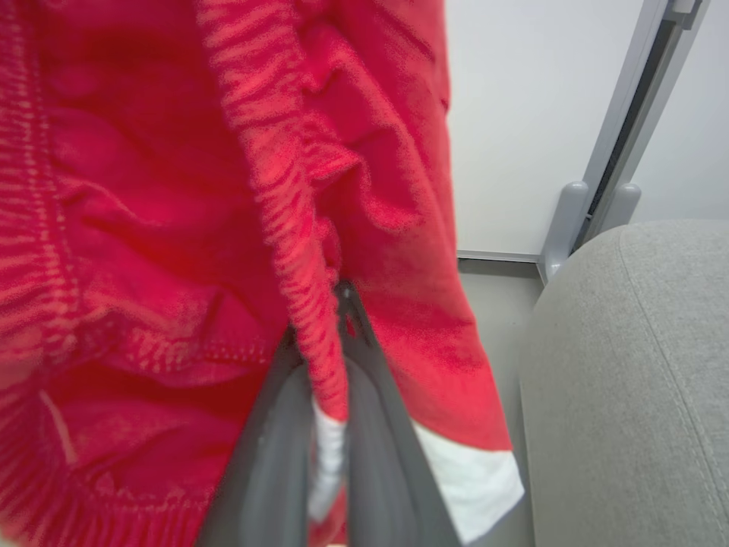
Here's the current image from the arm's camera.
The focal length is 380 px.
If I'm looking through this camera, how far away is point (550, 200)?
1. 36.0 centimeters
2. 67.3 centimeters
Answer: 2
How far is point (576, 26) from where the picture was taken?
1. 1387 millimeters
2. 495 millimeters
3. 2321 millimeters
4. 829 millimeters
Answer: 2
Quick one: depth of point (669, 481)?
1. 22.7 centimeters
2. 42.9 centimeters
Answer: 1
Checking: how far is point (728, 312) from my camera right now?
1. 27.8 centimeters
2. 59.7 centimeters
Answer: 1
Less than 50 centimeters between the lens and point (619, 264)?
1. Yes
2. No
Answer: 1
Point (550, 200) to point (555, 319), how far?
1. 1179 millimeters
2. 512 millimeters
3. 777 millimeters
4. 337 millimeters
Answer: 4
